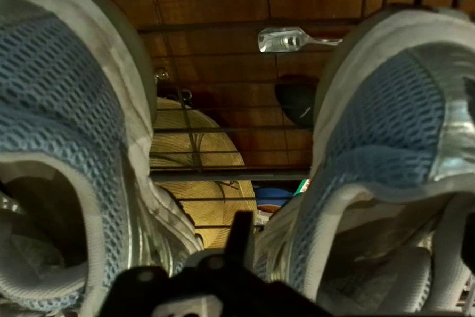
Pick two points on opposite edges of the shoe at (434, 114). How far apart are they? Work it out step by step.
Real span ≈ 12.6 cm
Edges: (373, 278), (469, 21)
Span in pixels = sqrt((469 - 373)^2 + (278 - 21)^2) = 274 px
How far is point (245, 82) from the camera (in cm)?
55.1
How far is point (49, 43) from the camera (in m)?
0.144
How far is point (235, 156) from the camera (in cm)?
57.8
